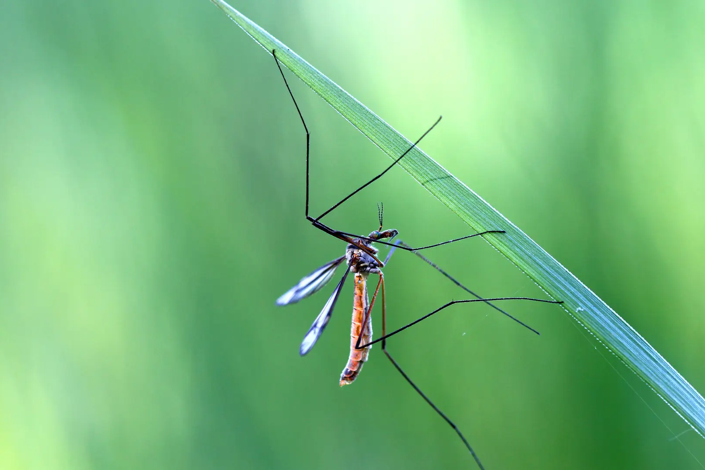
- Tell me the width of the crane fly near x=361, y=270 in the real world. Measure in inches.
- 0.9 inches
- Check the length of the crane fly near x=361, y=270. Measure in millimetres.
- 44 millimetres
